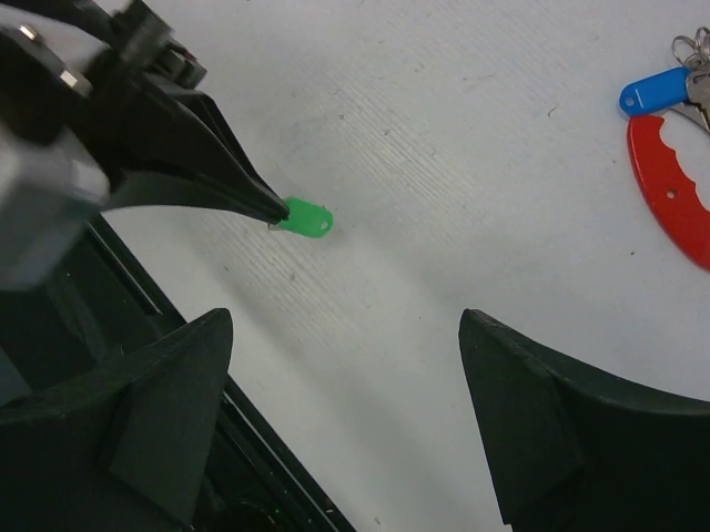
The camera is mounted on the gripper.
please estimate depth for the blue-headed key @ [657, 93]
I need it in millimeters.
284 mm
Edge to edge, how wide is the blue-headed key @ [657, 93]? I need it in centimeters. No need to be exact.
2 cm
